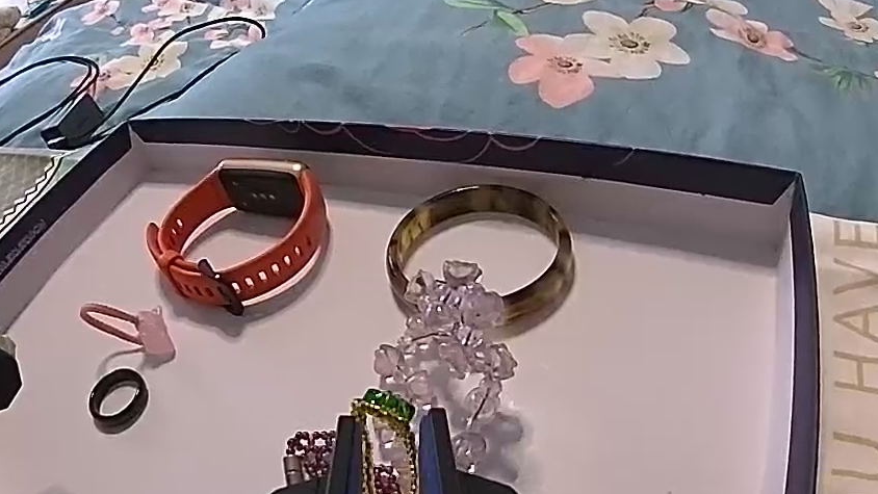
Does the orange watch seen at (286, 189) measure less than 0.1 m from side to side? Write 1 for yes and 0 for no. 1
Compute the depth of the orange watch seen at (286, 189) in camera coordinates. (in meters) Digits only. 0.242
